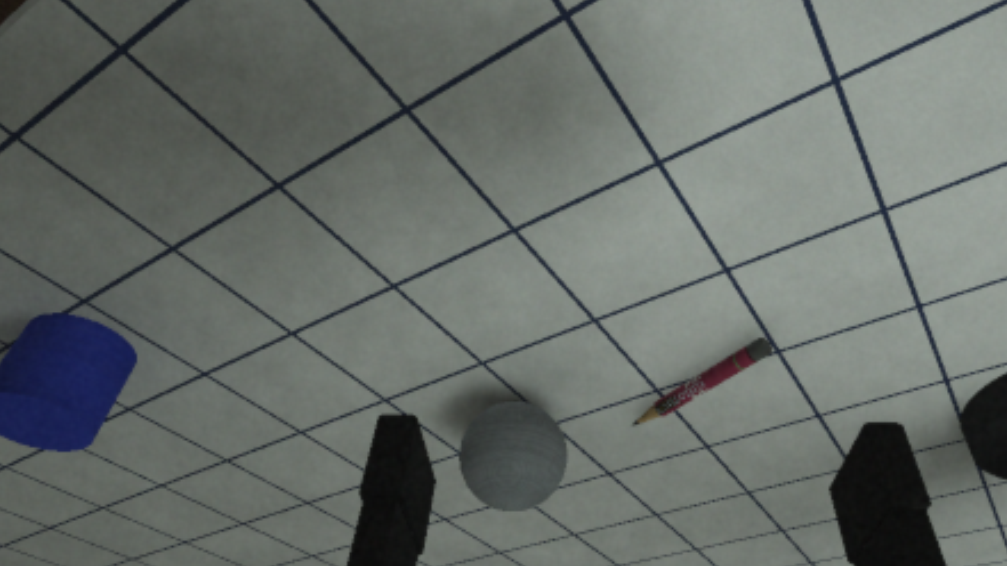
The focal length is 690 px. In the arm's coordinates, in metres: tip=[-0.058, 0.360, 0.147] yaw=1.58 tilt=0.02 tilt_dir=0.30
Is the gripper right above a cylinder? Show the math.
Cylinder: at (55, 384)
Where the gripper would land: (617, 101)
Error right in the image ~ -0.222 m
Error up in the image ~ -0.109 m
Image right, in the arm's axes = (cos(yaw), sin(yaw)) = (cos(1.58), sin(1.58)) = (-0.009, 1.000)
Image up, in the arm's axes = (-sin(yaw), cos(yaw)) = (-1.000, -0.009)
Move = error right * image right + error up * image up = -0.222 * (-0.009, 1.000) + (-0.109) * (-1.000, -0.009) = (0.111, -0.221) m
Target = tip + move = (-0.058, 0.360) + (0.111, -0.221) = (0.053, 0.139) m
Distance to move = sqrt(0.111**2 + (-0.221)**2) = 0.247 m
Lined up (within 0.02 m)? 0.247 >= 0.02, so no
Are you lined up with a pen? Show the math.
Pen: at (709, 379)
Where the gripper would land: (617, 101)
Error right in the image ~ 0.047 m
Error up in the image ~ -0.138 m
Image right, in the arm's axes = (cos(yaw), sin(yaw)) = (cos(1.58), sin(1.58)) = (-0.009, 1.000)
Image up, in the arm's axes = (-sin(yaw), cos(yaw)) = (-1.000, -0.009)
Move = error right * image right + error up * image up = 0.047 * (-0.009, 1.000) + (-0.138) * (-1.000, -0.009) = (0.138, 0.048) m
Target = tip + move = (-0.058, 0.360) + (0.138, 0.048) = (0.080, 0.408) m
Distance to move = sqrt(0.138**2 + 0.048**2) = 0.146 m
Lined up (within 0.02 m)? 0.146 >= 0.02, so no
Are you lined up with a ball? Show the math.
Ball: at (512, 455)
Where the gripper would land: (617, 101)
Error right in the image ~ -0.040 m
Error up in the image ~ -0.153 m
Image right, in the arm's axes = (cos(yaw), sin(yaw)) = (cos(1.58), sin(1.58)) = (-0.009, 1.000)
Image up, in the arm's axes = (-sin(yaw), cos(yaw)) = (-1.000, -0.009)
Move = error right * image right + error up * image up = -0.040 * (-0.009, 1.000) + (-0.153) * (-1.000, -0.009) = (0.153, -0.039) m
Target = tip + move = (-0.058, 0.360) + (0.153, -0.039) = (0.095, 0.321) m
Distance to move = sqrt(0.153**2 + (-0.039)**2) = 0.158 m
Lined up (within 0.02 m)? 0.158 >= 0.02, so no
